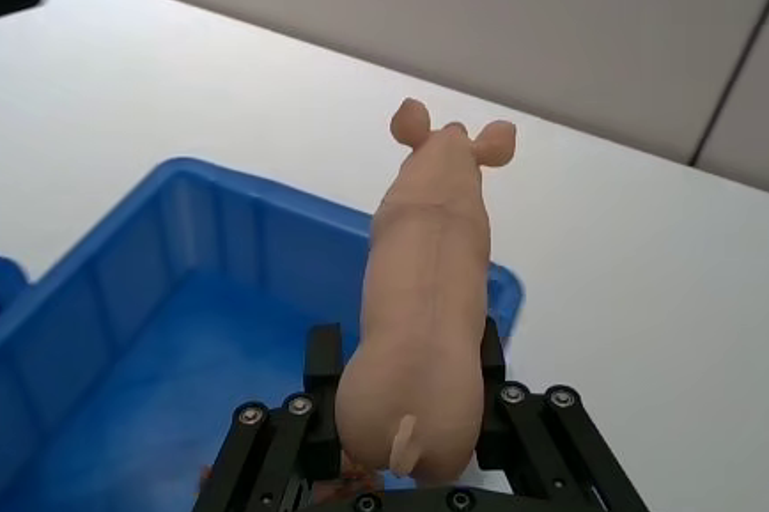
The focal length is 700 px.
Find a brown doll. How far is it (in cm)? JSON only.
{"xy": [410, 392], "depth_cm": 13.9}
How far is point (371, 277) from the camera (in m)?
0.156
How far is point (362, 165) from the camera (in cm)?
45.7
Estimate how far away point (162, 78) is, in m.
0.511
